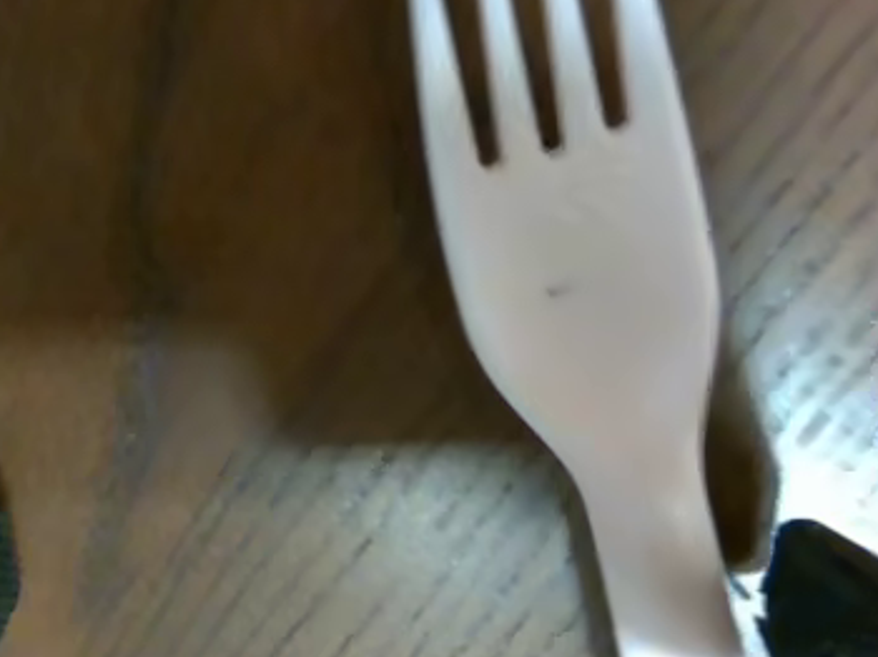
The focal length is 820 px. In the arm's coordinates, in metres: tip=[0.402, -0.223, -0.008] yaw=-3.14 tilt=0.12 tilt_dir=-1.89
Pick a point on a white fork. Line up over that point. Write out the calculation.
White fork: pixel (575, 282)
Spot straight below the gripper: (378, 558)
Gap right in the image ≈ 0.020 m
Gap up in the image ≈ 0.036 m
Image right, in the arm's axes = (cos(yaw), sin(yaw)) = (cos(-3.14), sin(-3.14)) = (-1.000, -0.002)
Image up, in the arm's axes = (-sin(yaw), cos(yaw)) = (0.002, -1.000)
Move = gap right × image right + gap up × image up = 0.020 × (-1.000, -0.002) + 0.036 × (0.002, -1.000) = (-0.020, -0.036) m
New position = tip + move = (0.402, -0.223) + (-0.020, -0.036) = (0.382, -0.259) m
Distance to move = √((-0.020)² + (-0.036)²) = 0.041 m
Lined up to begin with (within 0.02 m)? 0.041 ≥ 0.02, so no
